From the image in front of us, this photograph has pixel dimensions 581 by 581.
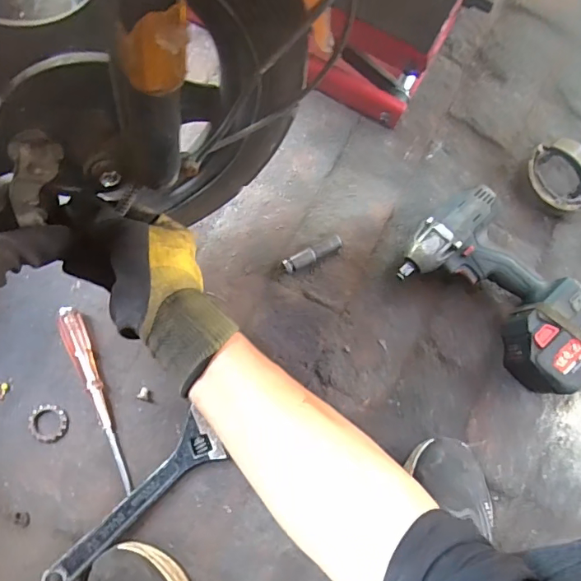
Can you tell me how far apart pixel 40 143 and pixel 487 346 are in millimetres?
549

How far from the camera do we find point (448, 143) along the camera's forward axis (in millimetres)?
658

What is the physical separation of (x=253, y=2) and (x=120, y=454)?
1.635 feet

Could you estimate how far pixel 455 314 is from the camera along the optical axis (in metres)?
0.62

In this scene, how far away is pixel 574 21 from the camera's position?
2.263ft

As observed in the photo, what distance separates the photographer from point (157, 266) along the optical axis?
35.4 centimetres

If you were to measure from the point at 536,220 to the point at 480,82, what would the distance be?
211mm

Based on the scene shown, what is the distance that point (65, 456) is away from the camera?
56.8cm

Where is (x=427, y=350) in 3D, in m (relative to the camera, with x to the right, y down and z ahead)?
(0.179, 0.078, 0.613)

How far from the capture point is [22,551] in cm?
55.7

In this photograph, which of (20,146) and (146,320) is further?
(146,320)

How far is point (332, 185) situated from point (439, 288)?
19.8 cm

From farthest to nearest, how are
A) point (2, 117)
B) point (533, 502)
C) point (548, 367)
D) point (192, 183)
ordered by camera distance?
point (533, 502) > point (548, 367) > point (192, 183) > point (2, 117)

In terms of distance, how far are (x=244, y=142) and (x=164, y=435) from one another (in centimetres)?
36.3

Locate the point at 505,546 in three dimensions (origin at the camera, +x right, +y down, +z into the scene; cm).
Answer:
(26.8, 31.9, 58.5)

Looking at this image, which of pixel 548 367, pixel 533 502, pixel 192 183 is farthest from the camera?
pixel 533 502

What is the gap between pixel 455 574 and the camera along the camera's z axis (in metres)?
0.25

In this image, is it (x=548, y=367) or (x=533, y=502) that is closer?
(x=548, y=367)

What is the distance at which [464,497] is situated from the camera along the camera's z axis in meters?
0.53

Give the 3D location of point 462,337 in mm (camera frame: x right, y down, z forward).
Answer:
(226, 62, 615)

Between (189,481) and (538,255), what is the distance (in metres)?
0.55

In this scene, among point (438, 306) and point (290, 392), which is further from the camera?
point (438, 306)

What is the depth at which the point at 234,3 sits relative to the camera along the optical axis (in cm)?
31.7
